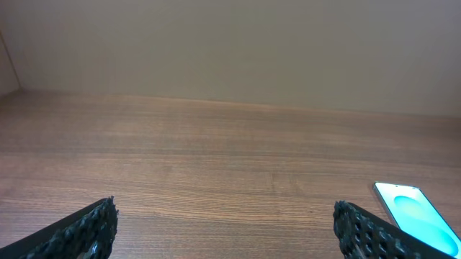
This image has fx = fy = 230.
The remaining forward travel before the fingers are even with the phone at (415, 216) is 0.165 m.
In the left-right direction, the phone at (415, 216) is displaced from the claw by 0.256 m to the right.
